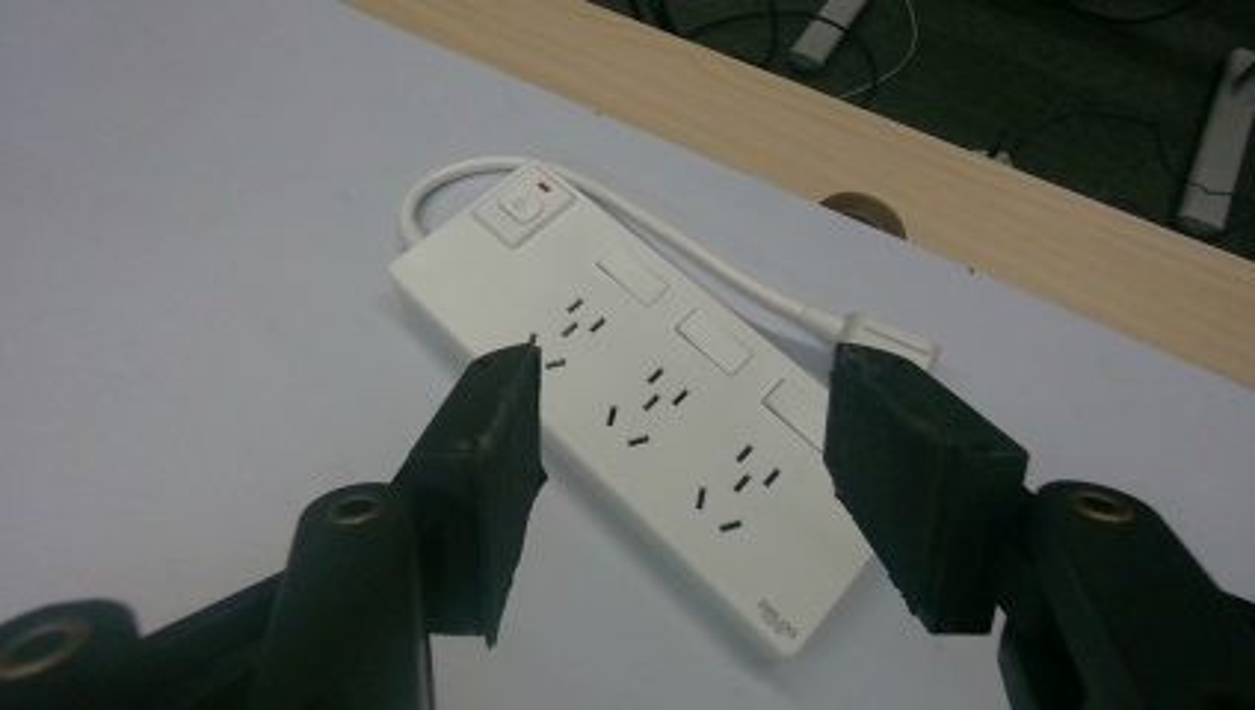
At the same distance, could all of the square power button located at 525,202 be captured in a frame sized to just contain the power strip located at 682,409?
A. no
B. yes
B. yes
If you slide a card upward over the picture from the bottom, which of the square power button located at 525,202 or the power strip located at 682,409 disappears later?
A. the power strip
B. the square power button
B. the square power button
